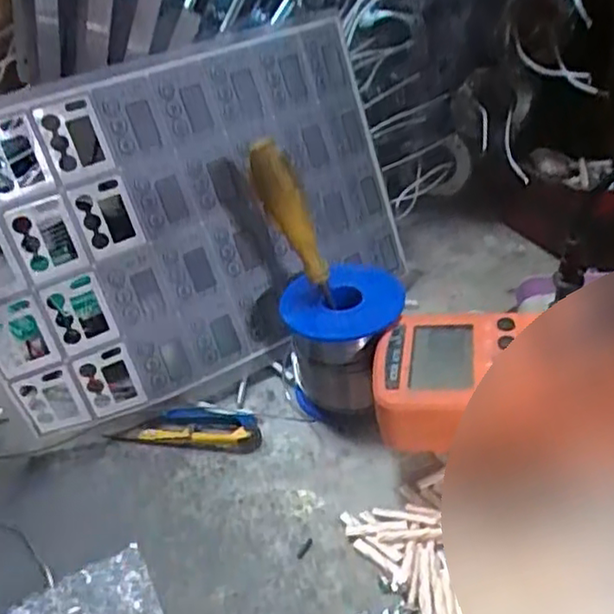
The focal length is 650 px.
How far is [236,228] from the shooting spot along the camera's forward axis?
0.378 meters

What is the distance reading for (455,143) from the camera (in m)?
0.505

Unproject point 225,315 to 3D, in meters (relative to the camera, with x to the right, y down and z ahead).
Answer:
(-0.048, 0.005, 0.384)

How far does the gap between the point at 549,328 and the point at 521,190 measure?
7.04 inches

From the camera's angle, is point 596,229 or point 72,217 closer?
point 72,217

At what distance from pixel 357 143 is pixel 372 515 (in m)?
0.237

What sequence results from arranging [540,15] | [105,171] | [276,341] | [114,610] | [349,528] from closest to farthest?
[114,610] < [349,528] < [105,171] < [276,341] < [540,15]

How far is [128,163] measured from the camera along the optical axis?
350 mm

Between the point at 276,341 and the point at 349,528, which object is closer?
the point at 349,528

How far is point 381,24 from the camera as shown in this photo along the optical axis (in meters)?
0.500

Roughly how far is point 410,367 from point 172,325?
14.0cm

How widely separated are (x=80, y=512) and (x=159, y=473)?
0.140 feet

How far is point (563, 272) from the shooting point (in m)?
0.346

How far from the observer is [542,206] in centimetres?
46.6

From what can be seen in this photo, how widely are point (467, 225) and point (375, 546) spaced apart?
0.283 m

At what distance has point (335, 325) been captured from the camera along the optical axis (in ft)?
1.107

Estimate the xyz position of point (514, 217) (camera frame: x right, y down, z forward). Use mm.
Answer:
(152, -66, 479)

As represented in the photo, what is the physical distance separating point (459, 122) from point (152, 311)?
287 millimetres

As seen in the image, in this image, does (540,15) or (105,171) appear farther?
(540,15)

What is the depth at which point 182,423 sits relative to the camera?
0.372 m

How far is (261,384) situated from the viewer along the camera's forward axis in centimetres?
39.4

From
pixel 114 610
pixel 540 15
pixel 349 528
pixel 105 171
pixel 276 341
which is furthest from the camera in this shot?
pixel 540 15

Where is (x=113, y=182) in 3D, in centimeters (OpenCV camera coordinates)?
(-9.9, -6.4, 33.6)
